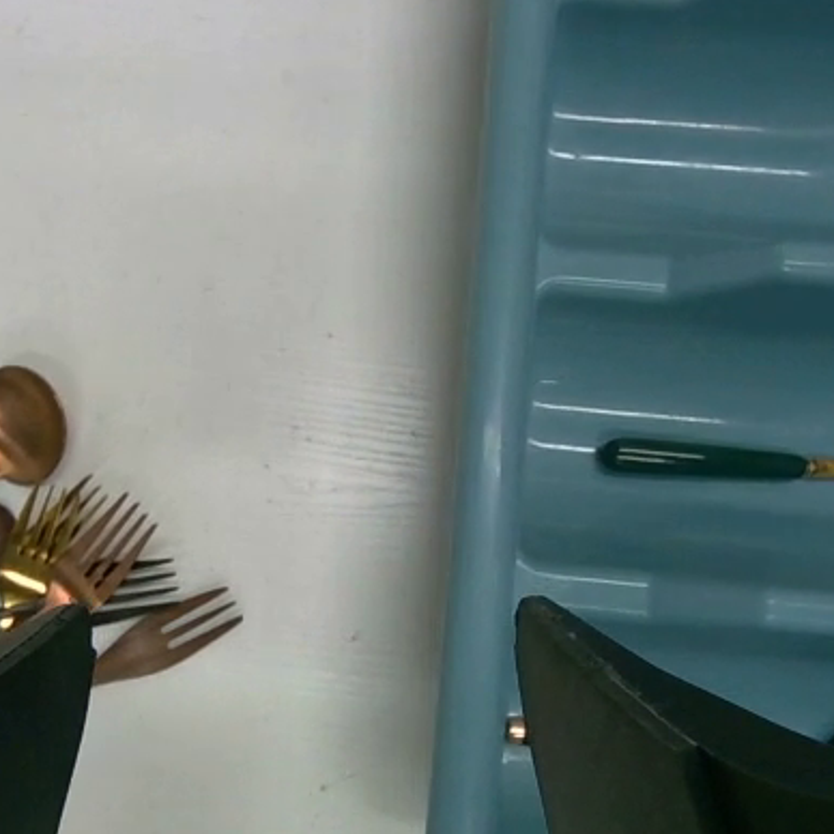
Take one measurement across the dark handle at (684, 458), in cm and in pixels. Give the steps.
Actual span ≈ 8.8 cm
Edge pixels: (596, 454), (808, 464)
Span in the image = √((808 - 596)² + (464 - 454)²) = 212 px
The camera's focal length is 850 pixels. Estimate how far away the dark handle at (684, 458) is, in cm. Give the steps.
Distance = focal length · actual span / span in the image = 850 · 8.8 / 212 = 35.3 cm
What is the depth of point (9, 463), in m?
0.36
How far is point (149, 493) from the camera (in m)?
0.37
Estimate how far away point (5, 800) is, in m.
0.11
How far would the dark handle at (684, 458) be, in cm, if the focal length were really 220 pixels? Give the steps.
Distance = focal length · actual span / span in the image = 220 · 8.8 / 212 = 9.1 cm
